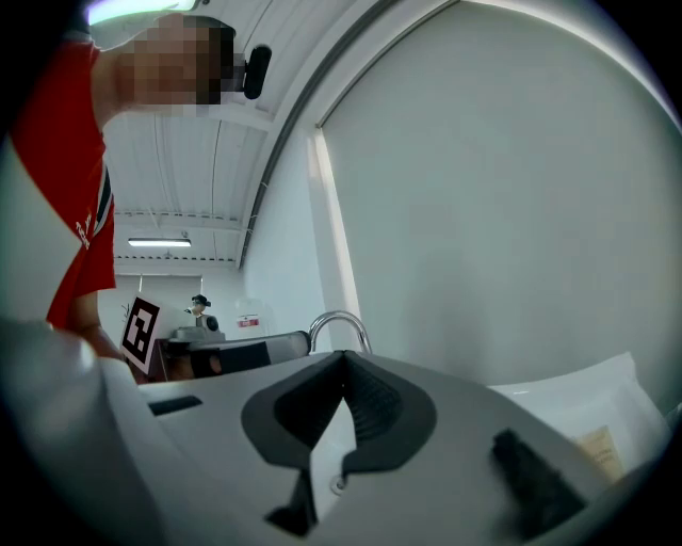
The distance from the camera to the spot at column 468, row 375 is three hundred thirty-three millimetres.
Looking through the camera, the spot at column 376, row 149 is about six hundred nine millimetres away.
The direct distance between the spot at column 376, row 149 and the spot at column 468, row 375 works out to nine hundred three millimetres.
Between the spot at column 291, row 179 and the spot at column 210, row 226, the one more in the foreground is the spot at column 291, row 179.
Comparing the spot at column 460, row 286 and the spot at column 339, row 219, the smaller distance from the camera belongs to the spot at column 460, row 286.
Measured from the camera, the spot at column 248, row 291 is two thousand four hundred eighty-seven millimetres away.
